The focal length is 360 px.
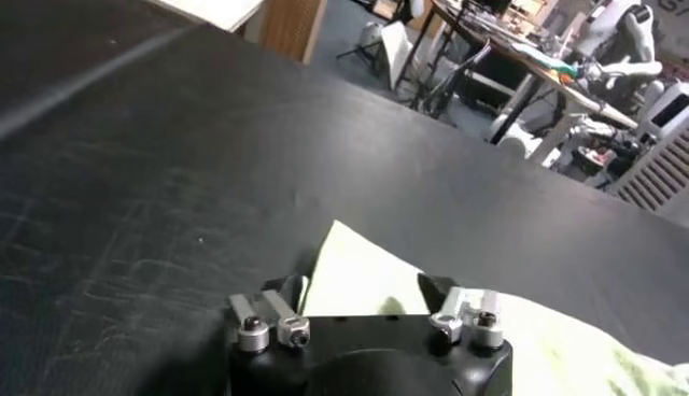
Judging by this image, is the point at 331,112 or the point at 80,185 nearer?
the point at 80,185

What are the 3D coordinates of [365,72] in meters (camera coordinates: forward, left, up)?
(3.212, -0.185, 1.151)

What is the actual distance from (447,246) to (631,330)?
0.668 ft

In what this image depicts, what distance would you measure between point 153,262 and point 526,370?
0.237 meters

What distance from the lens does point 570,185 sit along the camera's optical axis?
0.576 meters

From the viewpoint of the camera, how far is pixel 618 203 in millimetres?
605

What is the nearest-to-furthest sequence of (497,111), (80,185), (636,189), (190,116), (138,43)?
(80,185) → (190,116) → (138,43) → (636,189) → (497,111)

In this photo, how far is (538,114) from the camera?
9.985 ft

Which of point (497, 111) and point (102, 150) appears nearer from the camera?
point (102, 150)

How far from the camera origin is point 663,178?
4.136 feet

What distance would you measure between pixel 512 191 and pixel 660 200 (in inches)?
45.73

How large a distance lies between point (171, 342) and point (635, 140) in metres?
1.890

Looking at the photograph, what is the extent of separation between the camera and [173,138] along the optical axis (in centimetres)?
28.2

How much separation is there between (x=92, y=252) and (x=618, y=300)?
0.470m

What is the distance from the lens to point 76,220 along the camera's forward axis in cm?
19.7

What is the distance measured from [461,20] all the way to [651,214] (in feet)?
6.665

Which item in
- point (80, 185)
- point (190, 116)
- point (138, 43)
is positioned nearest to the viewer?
point (80, 185)

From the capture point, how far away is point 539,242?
1.293 feet

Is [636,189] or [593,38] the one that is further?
[593,38]

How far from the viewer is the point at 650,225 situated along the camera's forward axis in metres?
0.584

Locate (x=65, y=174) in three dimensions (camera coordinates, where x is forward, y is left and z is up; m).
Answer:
(0.215, 0.172, 0.015)

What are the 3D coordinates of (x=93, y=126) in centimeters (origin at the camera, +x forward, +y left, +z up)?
(25.6, 18.4, 5.3)

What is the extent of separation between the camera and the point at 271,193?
279 millimetres
